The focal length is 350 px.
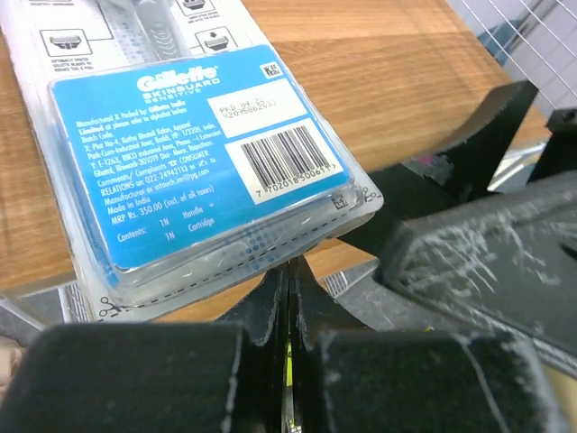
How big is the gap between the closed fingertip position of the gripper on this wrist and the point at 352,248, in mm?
190

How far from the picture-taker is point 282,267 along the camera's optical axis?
4.82 inches

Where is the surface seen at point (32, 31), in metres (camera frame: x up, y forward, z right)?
(0.071, 0.133, -0.099)

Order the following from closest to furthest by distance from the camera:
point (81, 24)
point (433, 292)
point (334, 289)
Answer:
point (433, 292)
point (81, 24)
point (334, 289)

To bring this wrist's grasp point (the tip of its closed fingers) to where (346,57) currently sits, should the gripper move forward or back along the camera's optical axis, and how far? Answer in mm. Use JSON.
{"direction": "forward", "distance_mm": 46}

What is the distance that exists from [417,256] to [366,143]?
115 millimetres

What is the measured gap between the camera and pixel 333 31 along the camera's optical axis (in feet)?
0.67

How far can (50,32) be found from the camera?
135mm

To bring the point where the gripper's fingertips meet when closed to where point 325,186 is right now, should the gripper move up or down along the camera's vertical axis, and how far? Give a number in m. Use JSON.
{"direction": "up", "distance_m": 0.029}

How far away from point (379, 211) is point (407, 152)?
0.154ft

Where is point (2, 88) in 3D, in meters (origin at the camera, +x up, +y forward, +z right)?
(0.051, 0.138, -0.115)

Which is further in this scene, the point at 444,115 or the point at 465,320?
the point at 444,115

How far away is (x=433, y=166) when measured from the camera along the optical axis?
0.15 metres

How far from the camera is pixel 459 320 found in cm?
6.5

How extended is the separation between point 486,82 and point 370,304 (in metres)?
0.43

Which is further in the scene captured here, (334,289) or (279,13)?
(334,289)

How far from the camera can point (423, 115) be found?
19.1 cm

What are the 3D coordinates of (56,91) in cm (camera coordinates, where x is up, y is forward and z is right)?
(4.0, 11.0, -7.4)

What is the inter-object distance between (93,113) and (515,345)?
0.12 m

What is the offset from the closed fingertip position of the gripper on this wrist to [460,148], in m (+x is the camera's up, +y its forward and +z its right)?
(0.048, 0.002, 0.073)

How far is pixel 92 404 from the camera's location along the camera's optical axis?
0.03 metres

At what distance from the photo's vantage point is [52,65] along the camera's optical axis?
0.13 meters

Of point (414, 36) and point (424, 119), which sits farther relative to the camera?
point (414, 36)

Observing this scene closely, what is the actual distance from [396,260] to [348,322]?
2.2 cm

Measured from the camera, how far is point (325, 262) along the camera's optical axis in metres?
0.32

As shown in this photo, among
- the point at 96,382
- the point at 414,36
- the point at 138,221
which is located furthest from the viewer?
the point at 414,36
